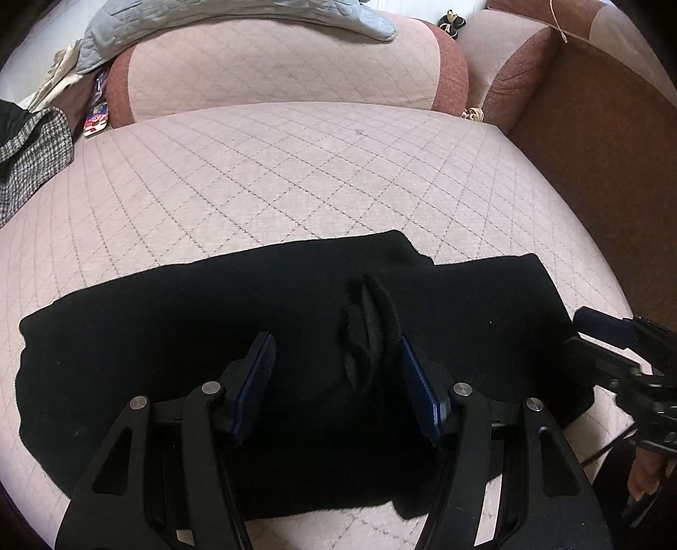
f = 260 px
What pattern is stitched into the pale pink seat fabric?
It has a criss-cross diamond pattern of quilted stitching.
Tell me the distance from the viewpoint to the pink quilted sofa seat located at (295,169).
239 mm
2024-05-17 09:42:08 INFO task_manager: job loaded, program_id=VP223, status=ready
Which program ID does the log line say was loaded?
The log line gives the program ID as VP223.
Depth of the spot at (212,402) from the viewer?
66 mm
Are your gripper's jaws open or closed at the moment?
They are open.
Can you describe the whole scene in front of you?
A folded black garment lies on a pale pink sofa, with dark gripper parts reaching in from the bottom. Behind it are backrest cushions with a grey quilted item draped on top, and a checked cloth sits at the left. At the right there is a brown surface, another dark mechanical part and part of a person's hand.
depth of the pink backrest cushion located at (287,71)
350 mm
